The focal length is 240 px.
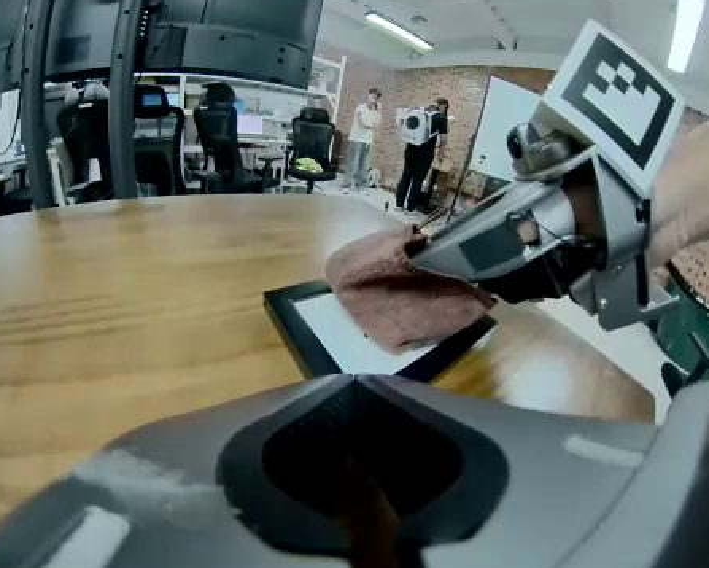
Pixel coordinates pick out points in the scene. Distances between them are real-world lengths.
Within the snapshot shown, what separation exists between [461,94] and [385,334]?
4284 millimetres

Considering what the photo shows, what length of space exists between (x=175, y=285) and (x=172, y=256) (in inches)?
2.05

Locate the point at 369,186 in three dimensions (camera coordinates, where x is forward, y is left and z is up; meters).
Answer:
(4.325, -0.301, 1.844)

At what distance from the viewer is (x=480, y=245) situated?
0.118 meters

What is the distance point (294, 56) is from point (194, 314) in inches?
26.86

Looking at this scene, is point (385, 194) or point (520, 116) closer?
point (520, 116)

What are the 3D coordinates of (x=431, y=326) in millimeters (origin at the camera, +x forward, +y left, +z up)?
(148, -48, -27)

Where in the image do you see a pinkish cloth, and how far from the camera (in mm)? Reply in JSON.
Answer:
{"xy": [391, 293], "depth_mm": 150}

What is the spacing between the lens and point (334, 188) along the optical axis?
139.11 inches

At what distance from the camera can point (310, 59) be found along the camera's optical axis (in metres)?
0.485

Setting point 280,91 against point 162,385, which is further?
point 280,91

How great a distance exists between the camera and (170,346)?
12.3 cm

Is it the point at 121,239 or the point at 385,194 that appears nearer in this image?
the point at 121,239

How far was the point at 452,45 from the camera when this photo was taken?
2.525m

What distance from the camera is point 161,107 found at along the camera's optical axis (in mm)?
878

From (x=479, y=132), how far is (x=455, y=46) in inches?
100.07

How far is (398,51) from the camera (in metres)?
3.040

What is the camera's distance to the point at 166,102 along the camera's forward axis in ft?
2.854
